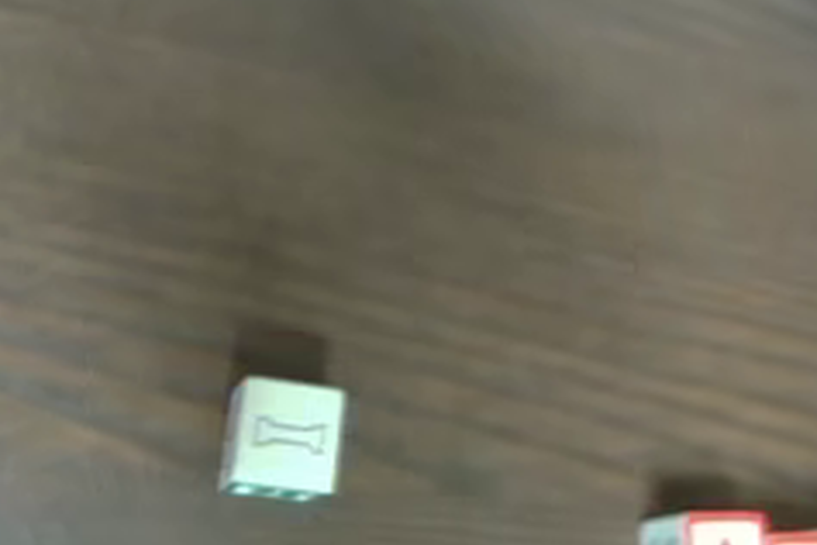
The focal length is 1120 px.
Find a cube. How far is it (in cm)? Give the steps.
Pixel: (287, 412)
Edges: (276, 496), (290, 383)
Apparent size = √((290 - 276)² + (496 - 383)²) = 114 px
Actual size ≈ 3.2 cm
Distance from the camera = focal length × actual size / apparent size = 1120 × 3.2 / 114 = 31.4 cm
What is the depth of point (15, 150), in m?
0.354
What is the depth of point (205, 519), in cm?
33.8
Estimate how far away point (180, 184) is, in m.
0.368
